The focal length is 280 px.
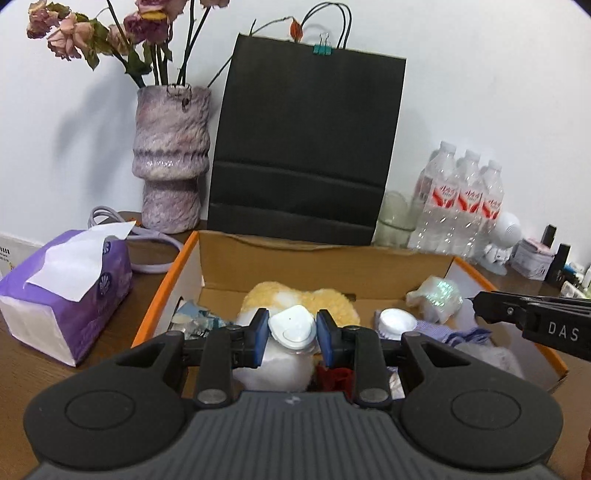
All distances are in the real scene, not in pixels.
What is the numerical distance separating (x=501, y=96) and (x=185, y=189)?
65.9 cm

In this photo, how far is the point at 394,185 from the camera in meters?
0.501

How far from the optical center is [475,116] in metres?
0.424

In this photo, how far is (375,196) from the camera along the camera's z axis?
0.385 metres

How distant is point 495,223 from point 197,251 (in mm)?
561

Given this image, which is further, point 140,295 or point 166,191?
point 166,191

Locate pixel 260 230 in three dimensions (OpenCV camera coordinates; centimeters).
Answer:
(-5.0, -2.6, 41.3)

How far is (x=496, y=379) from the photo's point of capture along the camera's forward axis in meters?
0.054

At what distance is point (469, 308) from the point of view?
11.11 inches

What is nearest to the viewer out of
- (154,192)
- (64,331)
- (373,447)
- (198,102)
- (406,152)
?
(373,447)

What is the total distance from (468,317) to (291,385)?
25.1 cm

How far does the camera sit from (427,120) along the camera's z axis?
17.32 inches

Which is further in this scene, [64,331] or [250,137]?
[250,137]

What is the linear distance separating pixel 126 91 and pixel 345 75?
432 mm

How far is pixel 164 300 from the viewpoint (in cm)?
17.5

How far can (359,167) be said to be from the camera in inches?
14.68

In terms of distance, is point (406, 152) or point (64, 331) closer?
point (64, 331)

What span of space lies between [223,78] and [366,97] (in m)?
0.253

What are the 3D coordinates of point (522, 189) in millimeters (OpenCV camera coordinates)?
(542, -141, 480)

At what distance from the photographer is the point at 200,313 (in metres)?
0.203

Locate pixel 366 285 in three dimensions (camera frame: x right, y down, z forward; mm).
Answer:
(88, 45, 327)

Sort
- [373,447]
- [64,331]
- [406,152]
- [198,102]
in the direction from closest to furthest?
1. [373,447]
2. [64,331]
3. [198,102]
4. [406,152]

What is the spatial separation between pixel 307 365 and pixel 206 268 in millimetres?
179
